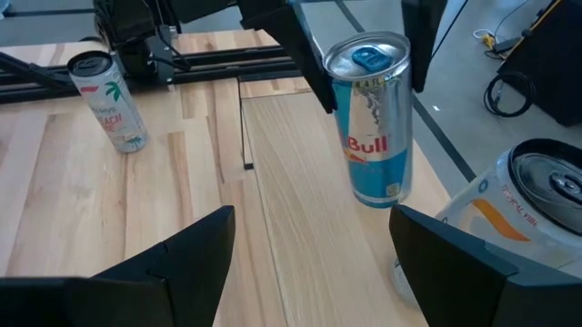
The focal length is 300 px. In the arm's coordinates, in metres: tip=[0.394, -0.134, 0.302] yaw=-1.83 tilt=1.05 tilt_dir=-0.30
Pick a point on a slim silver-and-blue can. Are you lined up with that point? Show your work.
Slim silver-and-blue can: at (373, 123)
Going straight down, the gripper lands at: (286, 316)
Gap right in the picture ≈ 0.046 m
Gap up in the picture ≈ 0.086 m
Picture right, in the arm's axes = (cos(yaw), sin(yaw)) = (cos(-1.83), sin(-1.83)) = (-0.256, -0.967)
Picture up, in the arm's axes = (-sin(yaw), cos(yaw)) = (0.967, -0.256)
Move = gap right · picture right + gap up · picture up = 0.046 · (-0.256, -0.967) + 0.086 · (0.967, -0.256) = (0.071, -0.066) m
New position = tip + move = (0.394, -0.134) + (0.071, -0.066) = (0.465, -0.200) m
Length of the move = √(0.071² + (-0.066)²) = 0.097 m
Lined up (within 0.02 m)? 0.097 ≥ 0.02, so no
